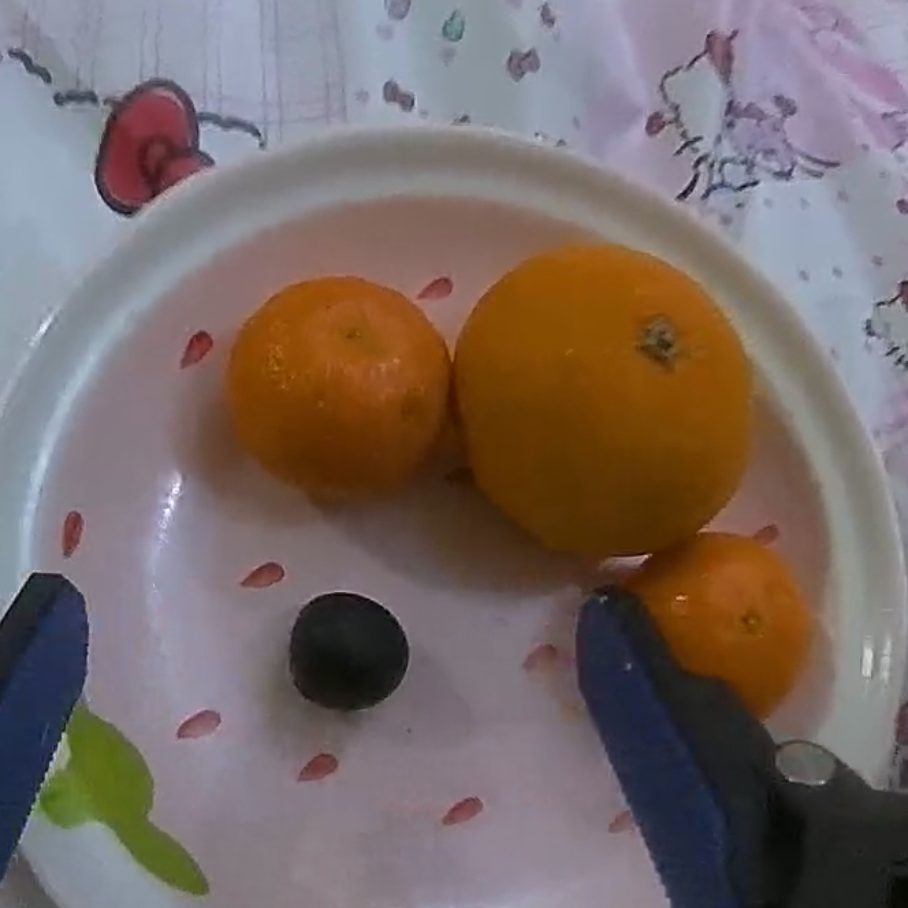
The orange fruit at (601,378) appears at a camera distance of 140 mm.
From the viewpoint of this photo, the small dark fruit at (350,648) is 152 mm away.
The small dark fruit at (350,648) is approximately 23 mm in width.
